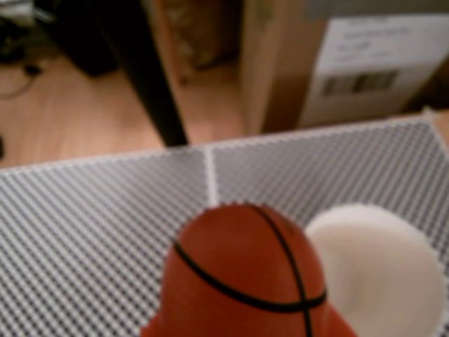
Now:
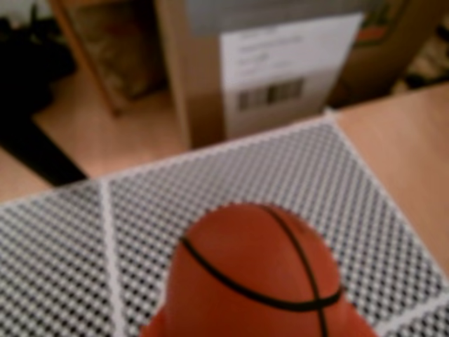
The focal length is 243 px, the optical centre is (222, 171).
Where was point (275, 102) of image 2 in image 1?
[361, 91]
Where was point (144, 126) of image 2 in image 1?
[206, 97]
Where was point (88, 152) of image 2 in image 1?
hidden
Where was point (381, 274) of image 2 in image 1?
out of view
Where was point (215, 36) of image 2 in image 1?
[324, 20]
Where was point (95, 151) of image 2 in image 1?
hidden
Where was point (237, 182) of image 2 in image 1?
[328, 166]
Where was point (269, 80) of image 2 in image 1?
[362, 68]
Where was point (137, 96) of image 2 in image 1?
[204, 66]
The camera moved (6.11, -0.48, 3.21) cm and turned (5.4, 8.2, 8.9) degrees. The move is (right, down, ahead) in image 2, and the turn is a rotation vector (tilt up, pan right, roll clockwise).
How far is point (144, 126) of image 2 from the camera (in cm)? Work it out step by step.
Same point in image 1: (206, 97)
Lens distortion: small
Without the rotation = (206, 97) rotated by (-5.4, -8.2, -8.9) degrees = (162, 126)
Disparity in x = 162 - 144 = 18 px
Pixels from centre = 162 - 222 = -60 px
Depth = (focal length * move right - pixels from centre * move ahead) / disparity = (243 * 6.11 - (-60) * 3.21) / 18 = (1484.73 - (-192.6)) / 18 = 1677.33 / 18 = 93.2 cm
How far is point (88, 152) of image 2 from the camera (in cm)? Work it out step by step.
Same point in image 1: hidden, so can't triangulate
Depth ~ 86.7 cm
